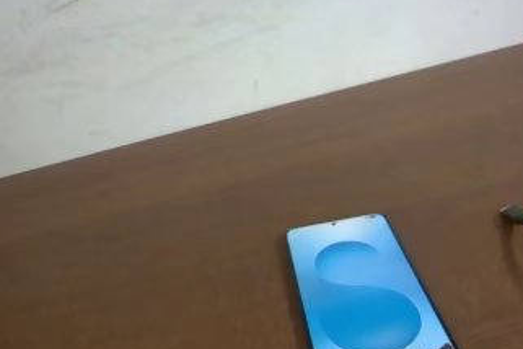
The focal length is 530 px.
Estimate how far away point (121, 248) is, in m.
0.45
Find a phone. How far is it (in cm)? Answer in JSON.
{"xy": [375, 326], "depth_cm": 30.6}
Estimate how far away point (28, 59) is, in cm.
57.2
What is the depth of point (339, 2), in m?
0.58
